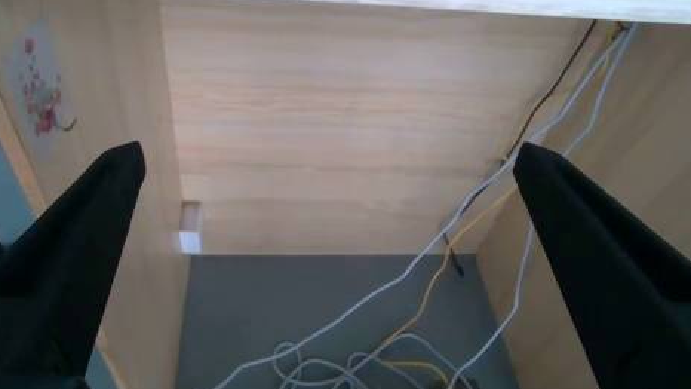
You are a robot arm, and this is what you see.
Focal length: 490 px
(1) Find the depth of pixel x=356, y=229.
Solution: About 122.3 centimeters
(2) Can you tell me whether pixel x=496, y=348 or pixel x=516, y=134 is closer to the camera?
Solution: Pixel x=516, y=134
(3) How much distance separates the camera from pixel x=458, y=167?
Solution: About 110.5 centimeters
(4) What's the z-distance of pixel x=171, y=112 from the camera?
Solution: About 86.1 centimeters
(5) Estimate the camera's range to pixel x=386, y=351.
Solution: About 116.6 centimeters
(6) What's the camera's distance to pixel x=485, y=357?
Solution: About 121.0 centimeters
